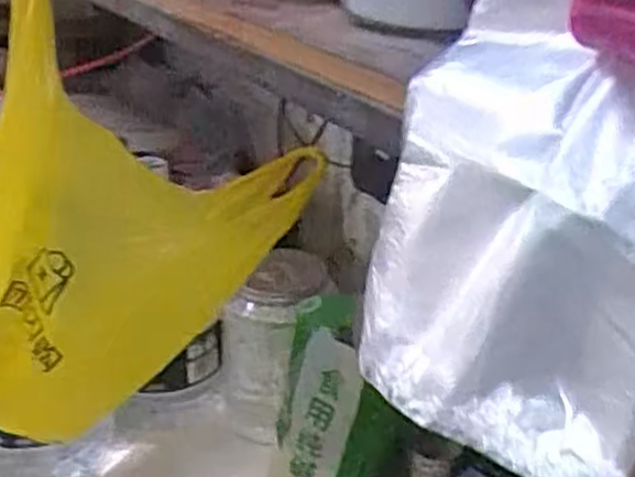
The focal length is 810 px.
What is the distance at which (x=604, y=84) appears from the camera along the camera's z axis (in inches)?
10.09

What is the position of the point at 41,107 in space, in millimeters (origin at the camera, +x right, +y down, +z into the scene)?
(-229, -109, 691)

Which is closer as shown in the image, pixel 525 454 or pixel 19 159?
pixel 525 454

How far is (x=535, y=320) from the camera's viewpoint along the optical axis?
257 mm

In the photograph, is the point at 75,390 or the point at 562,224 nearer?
the point at 562,224

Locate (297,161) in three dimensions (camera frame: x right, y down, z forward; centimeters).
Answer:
(-2.0, -7.8, 82.1)

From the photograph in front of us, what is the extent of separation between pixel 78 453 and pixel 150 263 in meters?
0.372

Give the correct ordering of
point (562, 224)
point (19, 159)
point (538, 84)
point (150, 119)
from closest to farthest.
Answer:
point (562, 224), point (538, 84), point (19, 159), point (150, 119)

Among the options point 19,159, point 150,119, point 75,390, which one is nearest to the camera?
point 19,159

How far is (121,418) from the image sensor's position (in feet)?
3.634

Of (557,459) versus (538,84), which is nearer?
(557,459)

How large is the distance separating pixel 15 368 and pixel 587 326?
28.99 inches

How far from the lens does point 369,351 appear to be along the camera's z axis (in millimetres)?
311

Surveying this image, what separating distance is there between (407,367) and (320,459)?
2.048 feet

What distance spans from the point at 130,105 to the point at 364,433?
69.1 cm

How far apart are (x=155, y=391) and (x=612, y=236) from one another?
0.928 m

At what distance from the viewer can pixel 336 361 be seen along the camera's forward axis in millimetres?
833

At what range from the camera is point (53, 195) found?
0.755 meters

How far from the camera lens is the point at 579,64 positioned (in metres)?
0.269

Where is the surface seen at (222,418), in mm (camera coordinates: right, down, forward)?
(-125, 238, 1084)

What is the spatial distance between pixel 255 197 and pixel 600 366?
0.612m

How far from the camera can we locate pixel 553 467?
0.247m

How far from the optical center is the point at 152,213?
0.758 m
